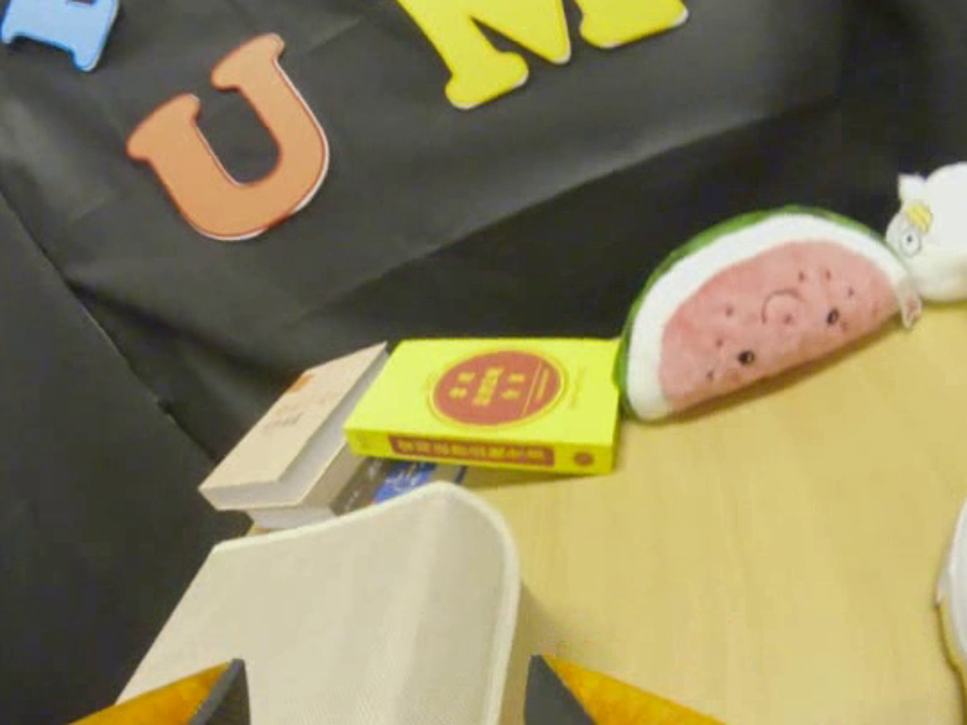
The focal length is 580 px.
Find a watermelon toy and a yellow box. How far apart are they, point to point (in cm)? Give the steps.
Watermelon toy: pixel (785, 280), depth ≈ 40.1 cm
Yellow box: pixel (491, 401), depth ≈ 54.9 cm
Gap in the image plane ≈ 26.9 cm
Depth gap = 54.9 − 40.1 = 14.8 cm
Straight-line distance = √(gap in the image plane² + depth gap²) = √(26.9² + 14.8²) = 30.7 cm
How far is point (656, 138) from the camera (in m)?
0.599
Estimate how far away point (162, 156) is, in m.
0.783
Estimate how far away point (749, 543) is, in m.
0.340
